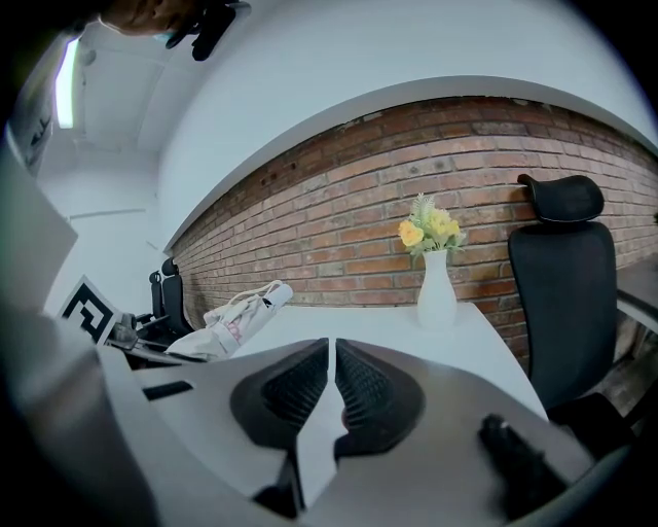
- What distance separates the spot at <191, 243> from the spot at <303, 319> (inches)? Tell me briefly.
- 60.2 inches
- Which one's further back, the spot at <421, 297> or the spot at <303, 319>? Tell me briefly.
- Probably the spot at <303, 319>.
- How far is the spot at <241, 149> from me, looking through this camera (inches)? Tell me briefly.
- Around 21.0 inches.
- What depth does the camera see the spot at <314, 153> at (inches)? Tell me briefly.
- Looks like 21.9 inches.
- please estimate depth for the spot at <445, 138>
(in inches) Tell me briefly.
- Maybe 13.9 inches.
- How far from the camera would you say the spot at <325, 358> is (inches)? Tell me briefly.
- I'd estimate 3.9 inches.
